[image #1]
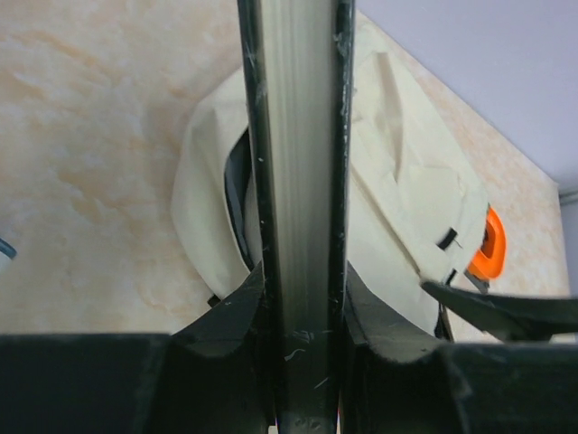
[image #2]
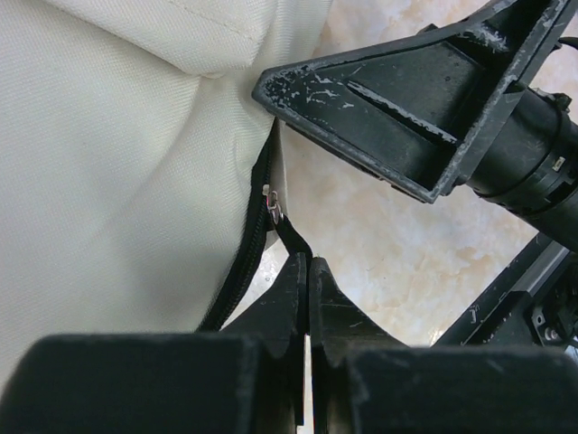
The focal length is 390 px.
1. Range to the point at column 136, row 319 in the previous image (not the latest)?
It's 31.7 centimeters away.
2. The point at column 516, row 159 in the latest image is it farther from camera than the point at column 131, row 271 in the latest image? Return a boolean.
false
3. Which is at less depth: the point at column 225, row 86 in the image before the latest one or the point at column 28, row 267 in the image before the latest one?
The point at column 28, row 267 in the image before the latest one.
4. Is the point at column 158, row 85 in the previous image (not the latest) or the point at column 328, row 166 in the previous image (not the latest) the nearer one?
The point at column 328, row 166 in the previous image (not the latest) is in front.
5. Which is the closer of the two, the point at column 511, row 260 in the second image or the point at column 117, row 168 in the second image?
The point at column 117, row 168 in the second image is nearer.
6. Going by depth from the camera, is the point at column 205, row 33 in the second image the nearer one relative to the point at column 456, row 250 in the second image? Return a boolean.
true
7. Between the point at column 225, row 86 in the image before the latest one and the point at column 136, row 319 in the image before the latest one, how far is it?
Best guess: 21.2 centimeters.
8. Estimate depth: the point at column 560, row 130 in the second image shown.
About 18.0 centimeters from the camera.
